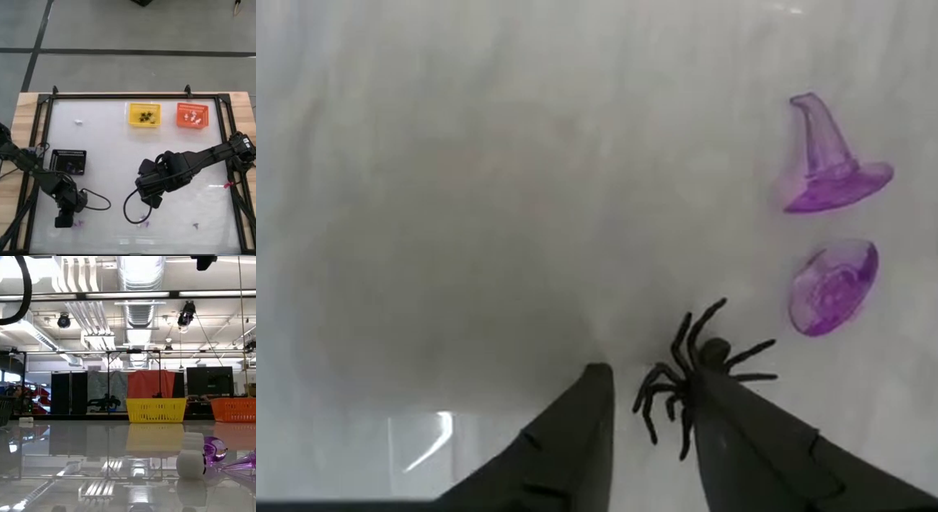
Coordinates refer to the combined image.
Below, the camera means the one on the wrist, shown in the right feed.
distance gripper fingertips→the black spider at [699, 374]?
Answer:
0.5 inches
